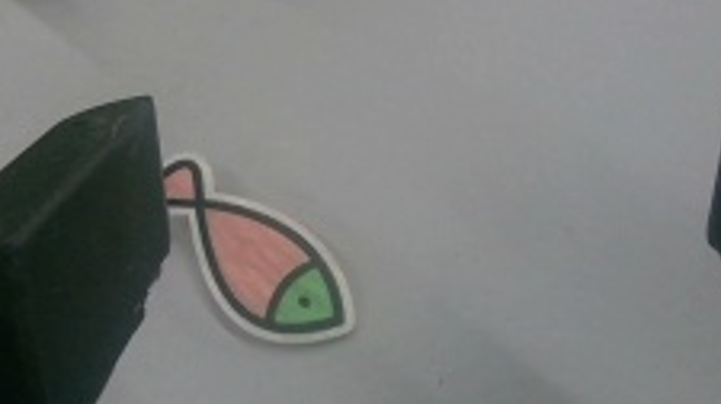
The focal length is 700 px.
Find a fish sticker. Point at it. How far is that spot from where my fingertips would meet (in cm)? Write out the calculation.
Where the fingertips would meet: at (444, 178), depth ≈ 11.2 cm
Fish sticker: at (261, 277), depth ≈ 15.2 cm
Forward = object depth - fingertip depth = 15.2 - 11.2 = 4.0 cm
Right of the fingertips ≈ -3.7 cm
Down from the fingertips ≈ 2.4 cm
Distance = sqrt(forward^2 + right^2 + down^2) = sqrt(4.0^2 + (-3.7)^2 + 2.4^2) = 6.0 cm
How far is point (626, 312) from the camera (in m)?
0.148
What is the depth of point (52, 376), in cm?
6.8
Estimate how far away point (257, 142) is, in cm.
18.0
